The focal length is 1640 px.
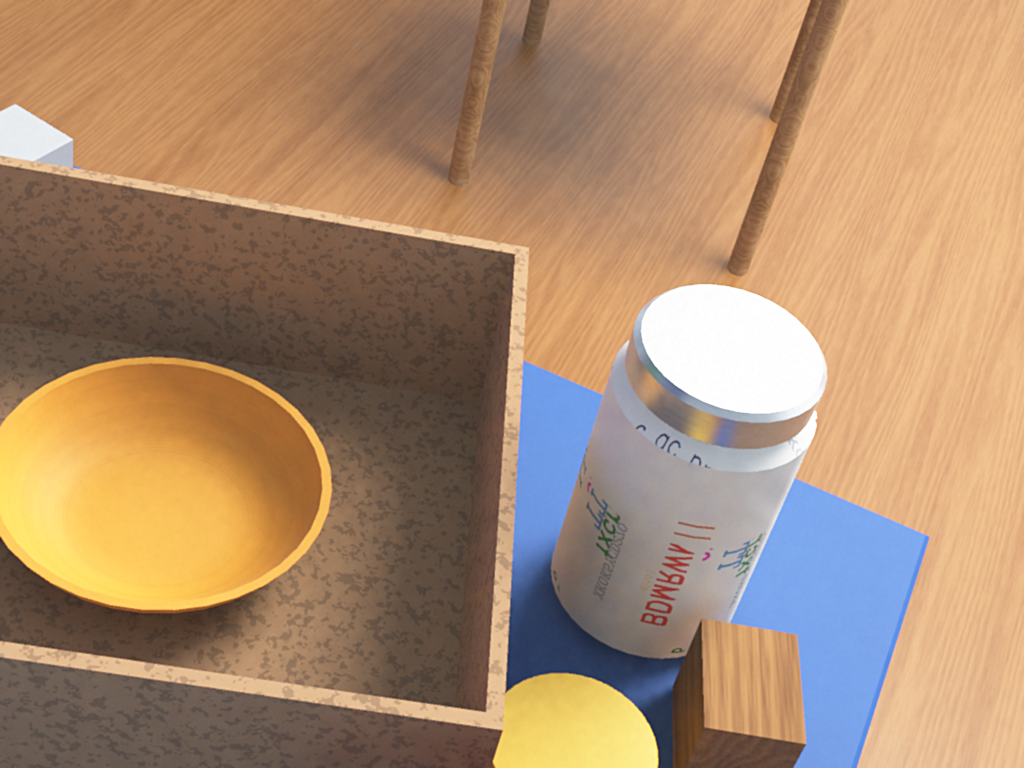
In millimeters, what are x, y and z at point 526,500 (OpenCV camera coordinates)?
(5, 42, 586)

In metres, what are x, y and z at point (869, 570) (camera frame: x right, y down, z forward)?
(0.129, 0.067, 0.593)

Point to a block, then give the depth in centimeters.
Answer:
[738,699], 49.3 centimeters

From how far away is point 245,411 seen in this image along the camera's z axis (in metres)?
0.565

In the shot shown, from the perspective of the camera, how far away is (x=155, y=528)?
1.761ft

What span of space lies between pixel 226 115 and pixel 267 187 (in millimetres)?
155

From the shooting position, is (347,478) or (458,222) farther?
(458,222)

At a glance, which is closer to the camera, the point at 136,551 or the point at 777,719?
the point at 777,719

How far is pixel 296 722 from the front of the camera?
16.72 inches

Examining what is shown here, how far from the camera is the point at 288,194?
2054mm

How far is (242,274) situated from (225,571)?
110 millimetres

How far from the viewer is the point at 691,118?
2352mm

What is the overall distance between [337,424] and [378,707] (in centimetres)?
18.6

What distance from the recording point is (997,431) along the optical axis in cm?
198.1

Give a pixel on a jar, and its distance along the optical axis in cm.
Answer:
(686, 467), 47.9 cm

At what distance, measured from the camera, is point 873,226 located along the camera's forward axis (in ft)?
7.359

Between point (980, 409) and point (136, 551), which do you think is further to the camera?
point (980, 409)

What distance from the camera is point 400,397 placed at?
60.8 cm

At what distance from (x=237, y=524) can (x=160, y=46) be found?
5.922 ft
